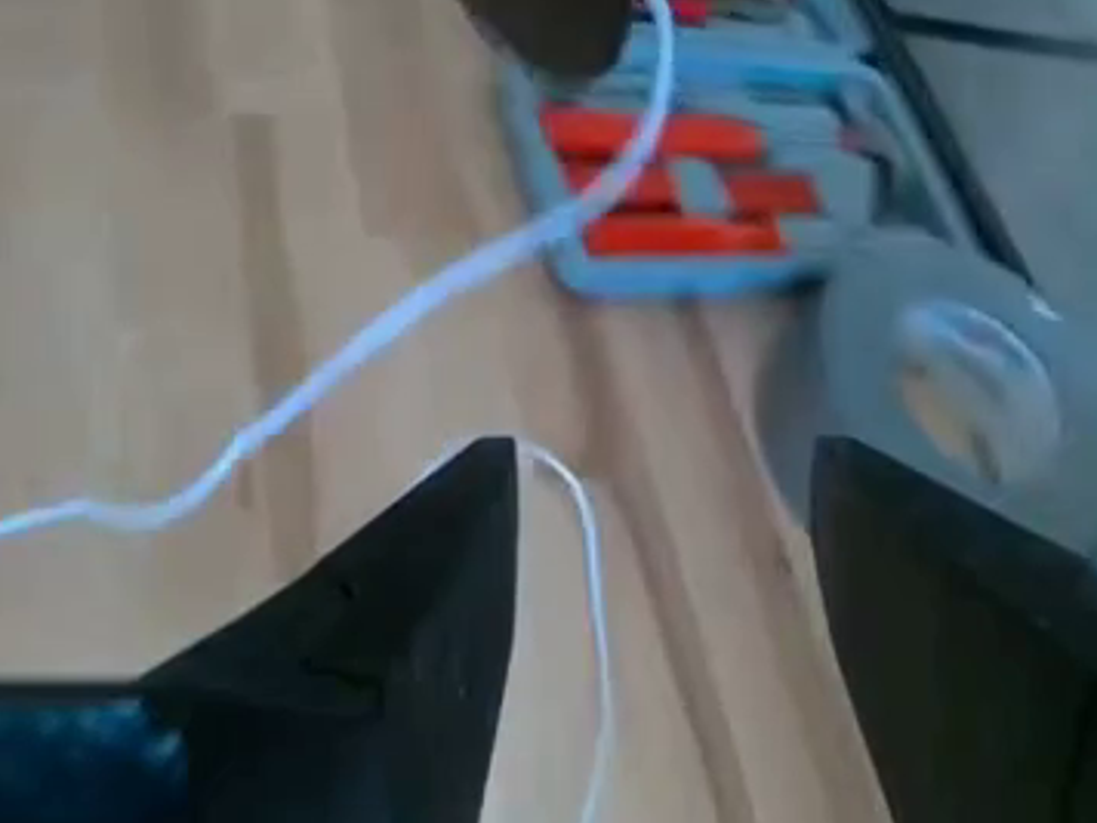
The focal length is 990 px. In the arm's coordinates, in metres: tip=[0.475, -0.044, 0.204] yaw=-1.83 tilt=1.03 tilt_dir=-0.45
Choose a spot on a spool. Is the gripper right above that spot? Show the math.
Spool: at (922, 365)
Where the gripper would land: (384, 815)
Gap right in the image ≈ 0.193 m
Gap up in the image ≈ 0.173 m
Image right, in the arm's axes = (cos(yaw), sin(yaw)) = (cos(-1.83), sin(-1.83)) = (-0.256, -0.967)
Image up, in the arm's axes = (-sin(yaw), cos(yaw)) = (0.967, -0.256)
Move = gap right * image right + gap up * image up = 0.193 * (-0.256, -0.967) + 0.173 * (0.967, -0.256) = (0.118, -0.231) m
Goal = tip + move = (0.475, -0.044) + (0.118, -0.231) = (0.593, -0.275) m
Length of the move = sqrt(0.118^2 + (-0.231)^2) = 0.259 m
Lined up (within 0.02 m)? 0.259 >= 0.02, so no
